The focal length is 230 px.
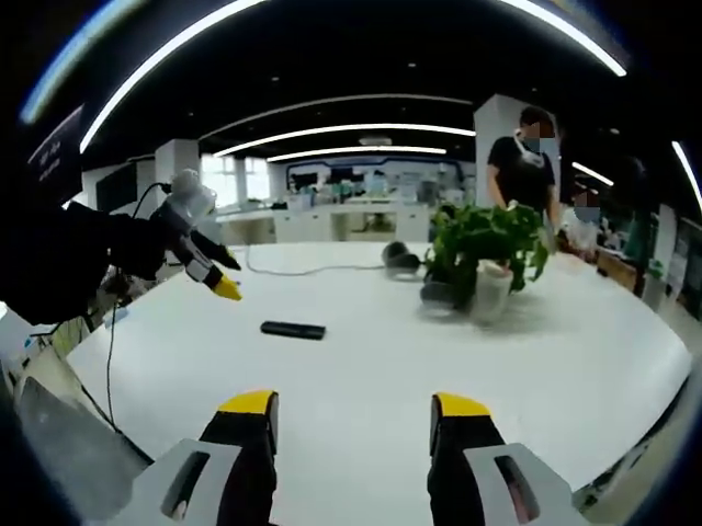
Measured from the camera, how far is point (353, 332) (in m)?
0.483

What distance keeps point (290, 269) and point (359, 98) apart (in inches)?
135.57

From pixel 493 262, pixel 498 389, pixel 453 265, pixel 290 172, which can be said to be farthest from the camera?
pixel 290 172

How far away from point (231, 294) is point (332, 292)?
0.382 metres

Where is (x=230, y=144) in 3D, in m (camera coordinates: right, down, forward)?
(-2.564, -2.961, 3.775)

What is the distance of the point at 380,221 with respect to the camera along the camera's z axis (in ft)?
10.833

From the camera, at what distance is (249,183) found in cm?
446.4

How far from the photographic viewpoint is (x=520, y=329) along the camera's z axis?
43.9cm

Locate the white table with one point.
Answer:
[548, 351]

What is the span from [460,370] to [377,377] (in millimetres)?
147

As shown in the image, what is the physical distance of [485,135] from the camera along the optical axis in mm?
2311

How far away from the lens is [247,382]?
1.129 feet

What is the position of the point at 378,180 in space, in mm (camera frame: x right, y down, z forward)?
(519, -1996, 4150)

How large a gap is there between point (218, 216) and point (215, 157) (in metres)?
2.064

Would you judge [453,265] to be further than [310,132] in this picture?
No

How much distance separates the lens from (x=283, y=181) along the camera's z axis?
4779mm

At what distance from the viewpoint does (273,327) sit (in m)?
0.487

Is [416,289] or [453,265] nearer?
[453,265]
